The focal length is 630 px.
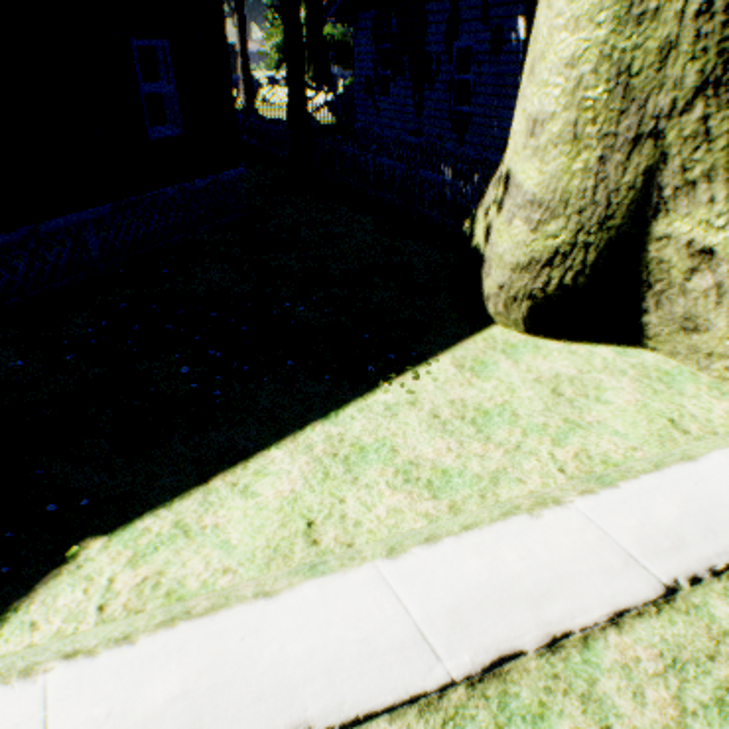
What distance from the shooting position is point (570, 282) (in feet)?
26.9

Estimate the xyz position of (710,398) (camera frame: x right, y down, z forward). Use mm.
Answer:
(3895, 414, 6920)

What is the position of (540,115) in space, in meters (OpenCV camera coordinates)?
(2.20, -3.00, 8.17)

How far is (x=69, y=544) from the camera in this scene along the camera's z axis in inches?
196

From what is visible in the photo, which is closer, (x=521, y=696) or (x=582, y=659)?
(x=521, y=696)

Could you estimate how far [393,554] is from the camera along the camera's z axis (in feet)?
15.1

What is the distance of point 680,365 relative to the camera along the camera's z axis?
7.73 meters

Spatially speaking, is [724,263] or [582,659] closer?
[582,659]

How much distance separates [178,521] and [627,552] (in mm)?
3611

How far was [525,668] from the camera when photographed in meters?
3.61

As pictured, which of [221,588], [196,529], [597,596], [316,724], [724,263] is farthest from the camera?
[724,263]

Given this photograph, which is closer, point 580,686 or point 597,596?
point 580,686

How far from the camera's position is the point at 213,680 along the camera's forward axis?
363cm

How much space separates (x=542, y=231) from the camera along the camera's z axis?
823cm

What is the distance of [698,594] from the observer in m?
4.11

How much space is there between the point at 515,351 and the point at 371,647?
520 centimetres

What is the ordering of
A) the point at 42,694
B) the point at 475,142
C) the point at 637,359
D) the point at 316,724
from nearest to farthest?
1. the point at 316,724
2. the point at 42,694
3. the point at 637,359
4. the point at 475,142

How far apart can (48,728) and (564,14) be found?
8486 mm

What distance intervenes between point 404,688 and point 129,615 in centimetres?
203

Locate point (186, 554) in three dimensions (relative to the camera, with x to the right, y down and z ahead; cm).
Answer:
(-138, 150, 483)

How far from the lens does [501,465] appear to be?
5.82 meters

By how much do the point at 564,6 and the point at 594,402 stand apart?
457 cm

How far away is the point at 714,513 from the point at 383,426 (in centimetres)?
318
